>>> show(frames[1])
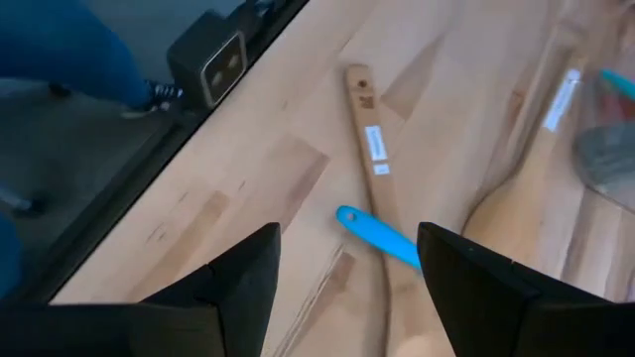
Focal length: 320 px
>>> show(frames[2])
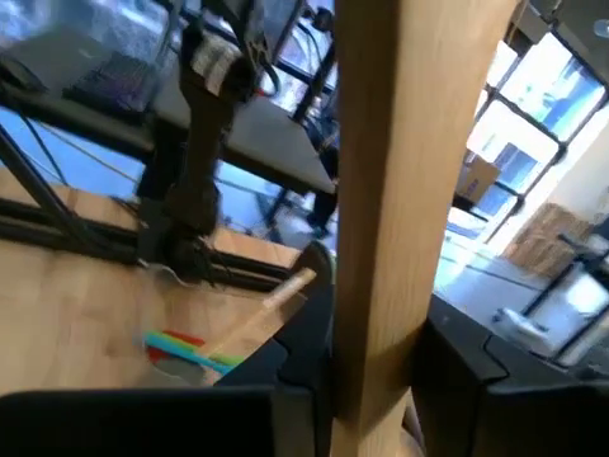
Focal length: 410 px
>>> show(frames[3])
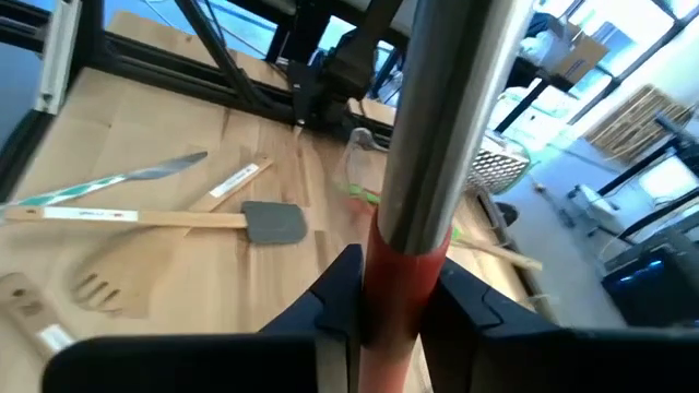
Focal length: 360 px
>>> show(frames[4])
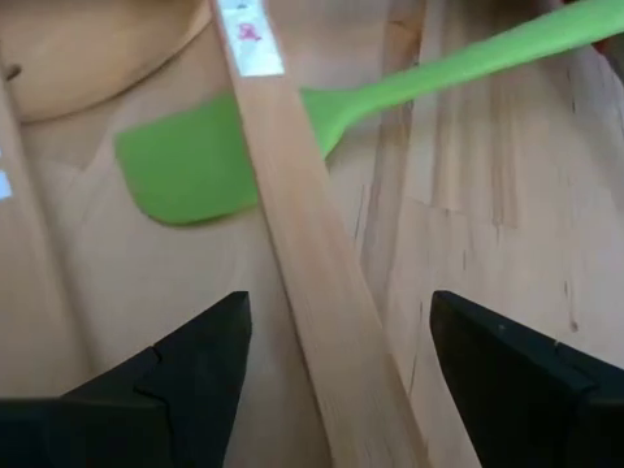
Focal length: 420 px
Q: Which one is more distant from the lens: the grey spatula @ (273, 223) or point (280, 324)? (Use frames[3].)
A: The grey spatula @ (273, 223) is further away.
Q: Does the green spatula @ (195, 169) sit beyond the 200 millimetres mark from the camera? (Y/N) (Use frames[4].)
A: N.
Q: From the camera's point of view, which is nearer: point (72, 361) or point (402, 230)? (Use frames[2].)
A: point (402, 230)
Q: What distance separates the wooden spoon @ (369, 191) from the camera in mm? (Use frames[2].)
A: 61 millimetres.
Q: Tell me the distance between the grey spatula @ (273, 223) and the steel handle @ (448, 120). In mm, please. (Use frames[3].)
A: Just about 426 millimetres.
